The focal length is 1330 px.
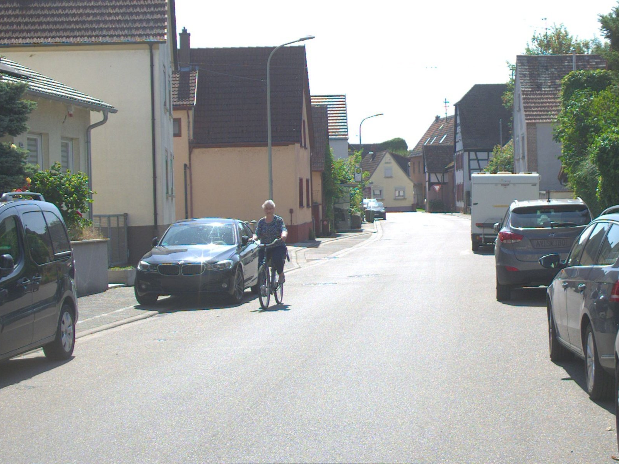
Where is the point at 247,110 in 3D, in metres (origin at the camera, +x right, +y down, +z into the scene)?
(-2.81, -5.42, 59.55)

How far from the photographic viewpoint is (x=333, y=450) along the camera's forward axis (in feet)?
27.9

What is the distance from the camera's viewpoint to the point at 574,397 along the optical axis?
35.1 feet

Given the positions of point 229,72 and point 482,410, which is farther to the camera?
point 229,72

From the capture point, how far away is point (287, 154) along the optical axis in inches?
2308

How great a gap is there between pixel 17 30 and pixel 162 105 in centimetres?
480

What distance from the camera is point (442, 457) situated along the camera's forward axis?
8234 mm

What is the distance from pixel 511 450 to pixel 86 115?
25494mm

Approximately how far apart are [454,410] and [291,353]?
4.49m

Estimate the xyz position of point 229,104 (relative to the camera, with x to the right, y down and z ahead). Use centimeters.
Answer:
(-362, -571, 5977)

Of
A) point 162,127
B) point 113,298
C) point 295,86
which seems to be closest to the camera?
point 113,298

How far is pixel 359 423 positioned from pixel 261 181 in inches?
1947

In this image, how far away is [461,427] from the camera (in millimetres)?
9298

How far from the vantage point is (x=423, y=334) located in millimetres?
16239

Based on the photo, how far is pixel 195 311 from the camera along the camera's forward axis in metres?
22.1

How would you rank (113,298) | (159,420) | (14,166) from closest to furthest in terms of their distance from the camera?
1. (159,420)
2. (14,166)
3. (113,298)

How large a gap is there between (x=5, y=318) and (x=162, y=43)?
89.5ft

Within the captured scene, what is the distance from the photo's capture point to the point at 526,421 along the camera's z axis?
9.63 metres

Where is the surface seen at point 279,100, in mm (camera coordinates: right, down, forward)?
(-1382, -5916, 59906)

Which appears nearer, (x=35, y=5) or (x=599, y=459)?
(x=599, y=459)

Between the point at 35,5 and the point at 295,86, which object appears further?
the point at 295,86

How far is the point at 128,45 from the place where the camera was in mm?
39039

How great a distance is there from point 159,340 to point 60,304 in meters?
3.15
